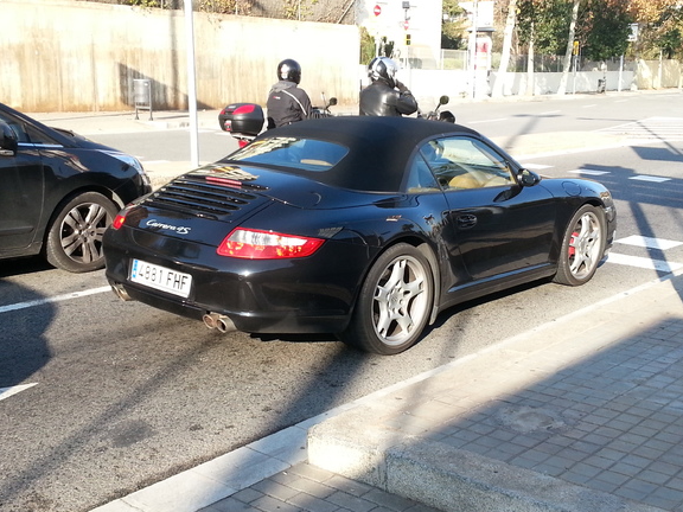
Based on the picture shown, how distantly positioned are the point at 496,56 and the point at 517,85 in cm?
271

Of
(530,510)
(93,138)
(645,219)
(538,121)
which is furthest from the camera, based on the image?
(538,121)

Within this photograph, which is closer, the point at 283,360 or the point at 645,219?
the point at 283,360

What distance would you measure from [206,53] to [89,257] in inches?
975

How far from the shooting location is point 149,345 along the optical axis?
19.5 ft

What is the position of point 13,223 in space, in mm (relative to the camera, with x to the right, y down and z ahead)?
(-2636, -262, 7311)

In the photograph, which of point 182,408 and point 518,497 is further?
point 182,408

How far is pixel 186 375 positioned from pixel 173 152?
1329 centimetres

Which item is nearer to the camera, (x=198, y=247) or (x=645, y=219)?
(x=198, y=247)

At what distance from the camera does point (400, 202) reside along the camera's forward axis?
5901 millimetres

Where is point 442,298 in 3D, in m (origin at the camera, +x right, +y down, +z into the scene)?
(0.69, 0.28, 6.16)

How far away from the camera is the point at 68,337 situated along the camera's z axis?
6108 mm

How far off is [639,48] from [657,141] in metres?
49.0

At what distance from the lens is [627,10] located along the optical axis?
57658 mm

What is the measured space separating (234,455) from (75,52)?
82.9 feet

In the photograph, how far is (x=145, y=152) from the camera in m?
18.0

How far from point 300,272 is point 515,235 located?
2.15 m

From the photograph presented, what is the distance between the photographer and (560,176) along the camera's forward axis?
15.2 metres

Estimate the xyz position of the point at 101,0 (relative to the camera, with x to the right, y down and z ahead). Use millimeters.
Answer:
(-7730, -8226, 29288)

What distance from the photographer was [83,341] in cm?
601

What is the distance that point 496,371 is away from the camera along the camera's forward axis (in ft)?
17.0

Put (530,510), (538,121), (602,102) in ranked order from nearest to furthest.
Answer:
(530,510), (538,121), (602,102)

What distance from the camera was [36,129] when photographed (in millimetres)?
7612
